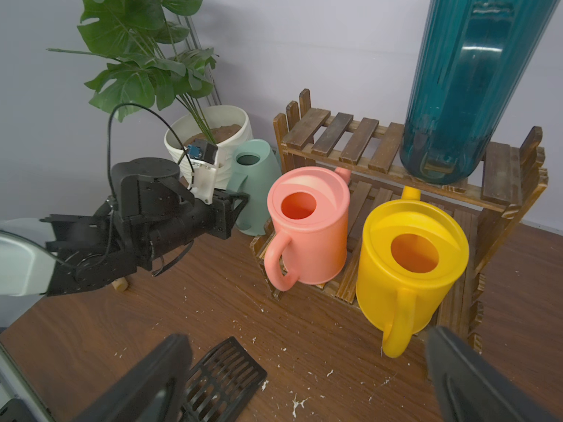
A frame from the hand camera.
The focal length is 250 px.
how far ahead along the gripper direction is the yellow can seen at (414,254)
Measure in millimeters. Number only. 134
Which direction and how far sideways to align the fingertips with the handle seen at (400,329) (millimeters)? right by 81
In order to align with the teal can seen at (256,169), should the arm translate left or right? left
Must the jaws be moved left so they line up with the yellow can seen at (414,254)? Return a boolean. false
